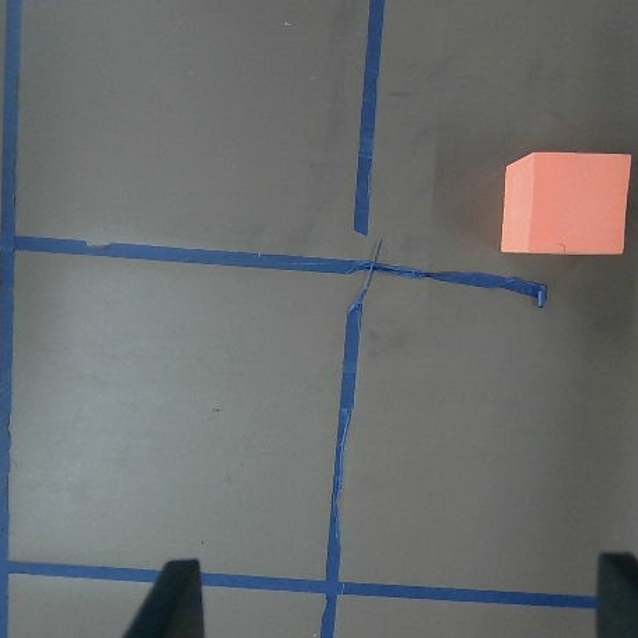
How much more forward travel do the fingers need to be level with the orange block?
~249 millimetres.

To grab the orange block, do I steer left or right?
Right.

